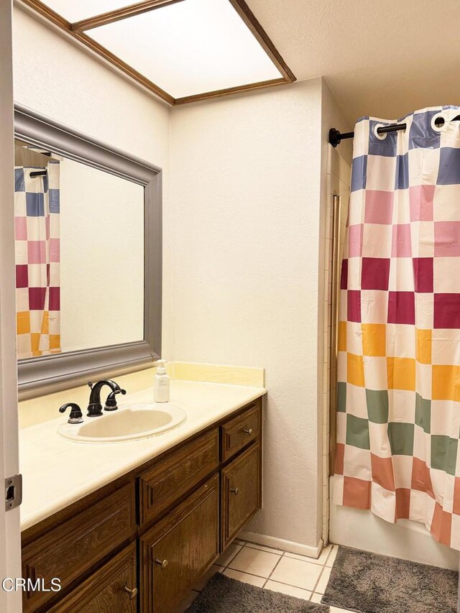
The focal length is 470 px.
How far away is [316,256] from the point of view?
2.28 metres

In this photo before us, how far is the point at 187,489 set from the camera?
1707mm

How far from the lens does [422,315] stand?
86.0 inches

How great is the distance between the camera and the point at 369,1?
1643mm

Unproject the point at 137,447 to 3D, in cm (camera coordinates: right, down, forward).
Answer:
(-29, 45, 149)

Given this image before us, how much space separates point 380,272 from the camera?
7.64 feet

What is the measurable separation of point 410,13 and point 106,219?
4.68 ft

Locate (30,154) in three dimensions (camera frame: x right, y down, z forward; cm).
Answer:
(-71, -55, 168)

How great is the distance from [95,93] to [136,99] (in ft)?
1.01

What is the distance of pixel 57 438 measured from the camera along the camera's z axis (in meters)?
1.59

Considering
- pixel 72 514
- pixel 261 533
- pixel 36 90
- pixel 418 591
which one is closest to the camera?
pixel 72 514

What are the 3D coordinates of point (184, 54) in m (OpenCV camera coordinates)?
(-0.20, -1.09, 2.03)

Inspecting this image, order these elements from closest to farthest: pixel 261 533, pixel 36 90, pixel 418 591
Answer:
pixel 36 90 → pixel 418 591 → pixel 261 533

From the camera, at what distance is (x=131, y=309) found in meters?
2.25

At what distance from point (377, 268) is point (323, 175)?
530 millimetres

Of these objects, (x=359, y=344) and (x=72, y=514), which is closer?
(x=72, y=514)

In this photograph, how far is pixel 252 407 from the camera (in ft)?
7.45

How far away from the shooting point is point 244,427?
2.17m

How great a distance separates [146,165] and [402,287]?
4.53ft

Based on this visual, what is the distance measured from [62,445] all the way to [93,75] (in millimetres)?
1497

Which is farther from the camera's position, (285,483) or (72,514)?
(285,483)

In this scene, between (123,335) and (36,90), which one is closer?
(36,90)

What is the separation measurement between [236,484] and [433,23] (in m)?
2.02
